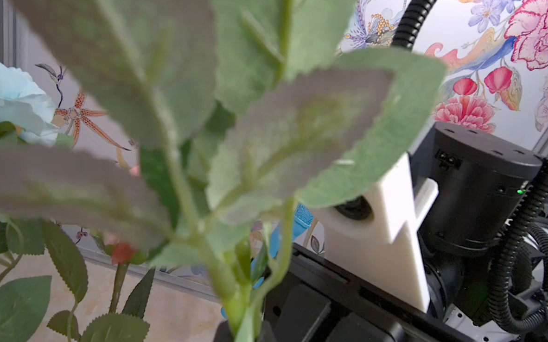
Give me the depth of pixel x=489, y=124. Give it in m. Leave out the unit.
0.645
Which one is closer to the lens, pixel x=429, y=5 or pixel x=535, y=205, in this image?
pixel x=429, y=5
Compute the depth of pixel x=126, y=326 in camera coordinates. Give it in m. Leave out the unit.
0.170
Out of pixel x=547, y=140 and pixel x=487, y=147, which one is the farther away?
pixel x=547, y=140
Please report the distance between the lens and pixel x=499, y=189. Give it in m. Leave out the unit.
0.170
